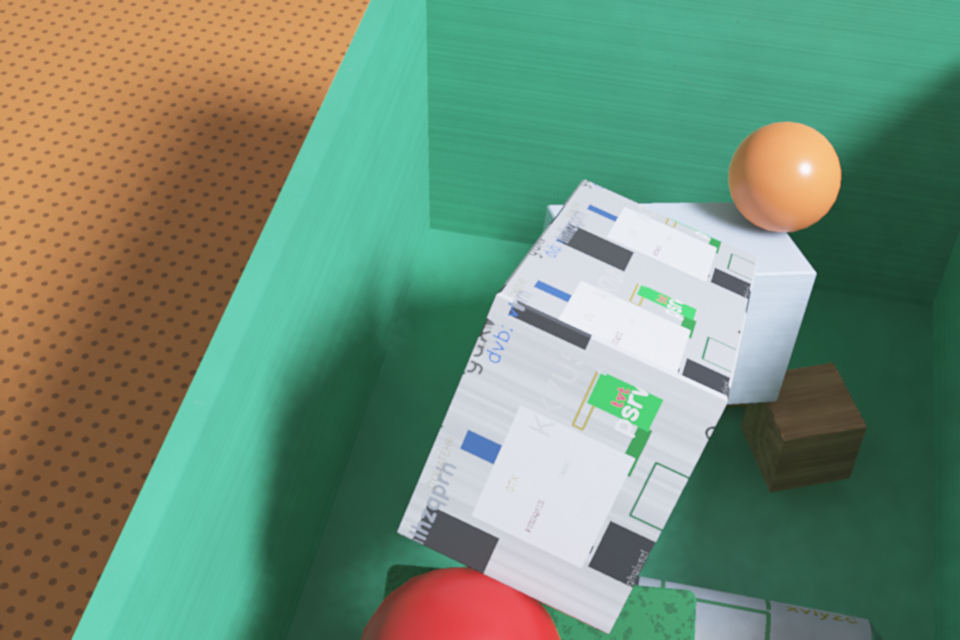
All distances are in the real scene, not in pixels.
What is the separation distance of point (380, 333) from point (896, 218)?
23.6 centimetres

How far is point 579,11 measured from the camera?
59.3 cm

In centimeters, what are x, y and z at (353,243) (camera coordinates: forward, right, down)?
(54.6, -4.9, -2.9)

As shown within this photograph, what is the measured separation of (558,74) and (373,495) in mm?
198

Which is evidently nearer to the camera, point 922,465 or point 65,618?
point 65,618

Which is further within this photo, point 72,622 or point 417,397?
point 417,397

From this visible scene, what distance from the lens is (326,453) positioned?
1.834 feet

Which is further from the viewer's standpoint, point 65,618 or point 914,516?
point 914,516

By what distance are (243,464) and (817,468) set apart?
0.842 ft

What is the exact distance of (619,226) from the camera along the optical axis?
462 mm

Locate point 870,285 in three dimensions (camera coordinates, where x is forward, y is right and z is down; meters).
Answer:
(0.668, 0.183, -0.016)

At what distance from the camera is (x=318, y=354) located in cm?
52.0

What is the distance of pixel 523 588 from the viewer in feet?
1.32

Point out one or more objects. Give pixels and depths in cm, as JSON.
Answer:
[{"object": "box", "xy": [585, 405], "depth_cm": 38.1}]

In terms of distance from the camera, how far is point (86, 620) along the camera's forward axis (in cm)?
35.7

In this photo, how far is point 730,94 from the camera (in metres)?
0.61

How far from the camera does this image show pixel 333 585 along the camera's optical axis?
560mm

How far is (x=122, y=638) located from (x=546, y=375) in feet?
0.42
